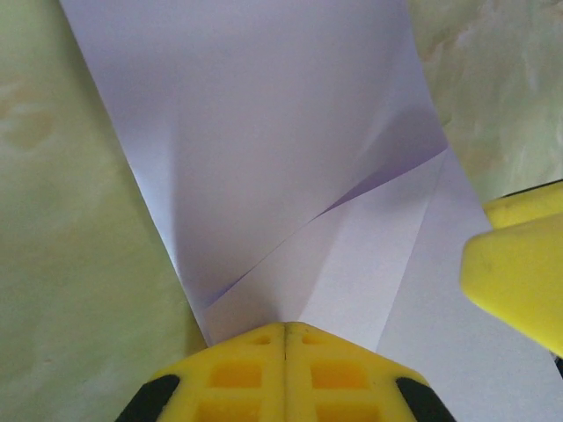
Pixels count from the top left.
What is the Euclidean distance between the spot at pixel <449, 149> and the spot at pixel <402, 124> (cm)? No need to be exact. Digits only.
3
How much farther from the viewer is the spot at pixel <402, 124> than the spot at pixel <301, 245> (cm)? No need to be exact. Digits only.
2
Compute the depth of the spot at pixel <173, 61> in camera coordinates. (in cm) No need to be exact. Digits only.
7
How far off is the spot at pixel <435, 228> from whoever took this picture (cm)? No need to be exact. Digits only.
14
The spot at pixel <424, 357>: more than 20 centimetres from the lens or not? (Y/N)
N.
